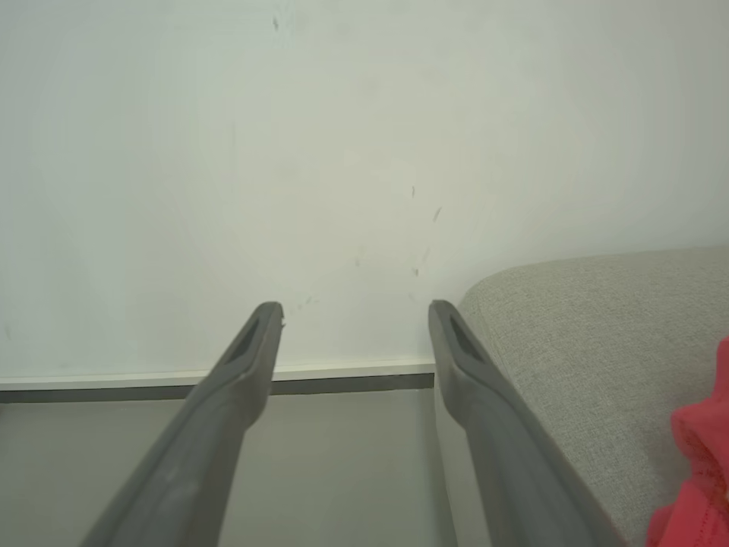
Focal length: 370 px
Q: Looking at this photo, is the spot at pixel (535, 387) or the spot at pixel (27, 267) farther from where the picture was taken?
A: the spot at pixel (27, 267)
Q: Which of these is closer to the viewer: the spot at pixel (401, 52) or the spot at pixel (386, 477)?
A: the spot at pixel (401, 52)
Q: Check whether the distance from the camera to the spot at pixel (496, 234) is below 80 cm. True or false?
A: true
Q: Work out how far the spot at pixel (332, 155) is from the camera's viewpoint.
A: approx. 49.3 cm
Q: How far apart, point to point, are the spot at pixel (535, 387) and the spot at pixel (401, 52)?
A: approx. 39.2 cm
